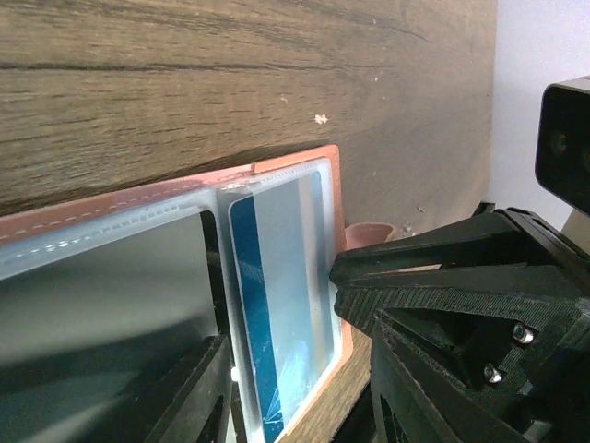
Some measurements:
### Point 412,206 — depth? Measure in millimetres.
258mm

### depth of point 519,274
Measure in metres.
0.12m

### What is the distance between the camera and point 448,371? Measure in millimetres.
136mm

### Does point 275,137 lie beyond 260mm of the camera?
no

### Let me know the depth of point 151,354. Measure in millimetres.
84mm

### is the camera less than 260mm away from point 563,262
yes

